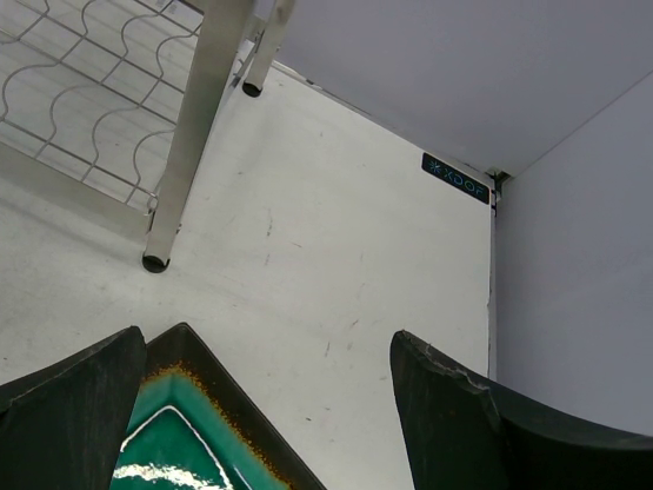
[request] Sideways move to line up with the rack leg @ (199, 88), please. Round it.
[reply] 4 cm left
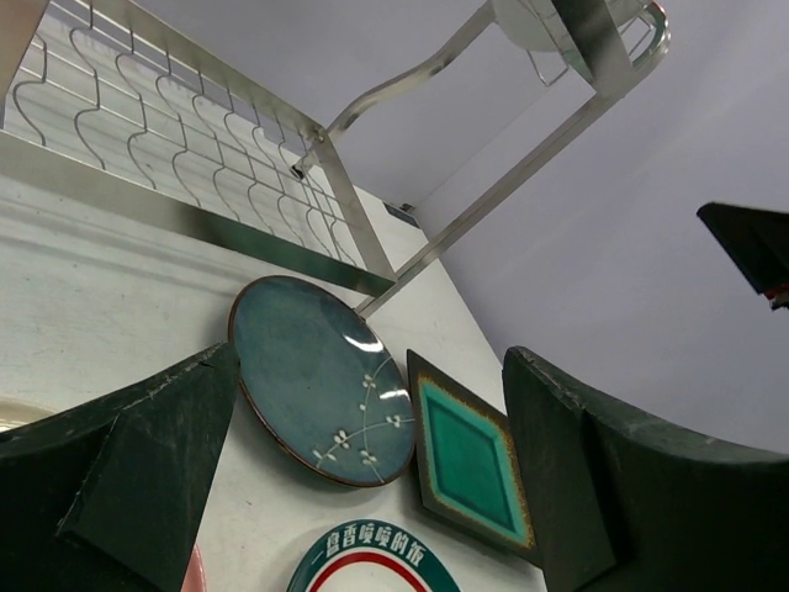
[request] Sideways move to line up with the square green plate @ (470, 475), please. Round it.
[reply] 10 cm right
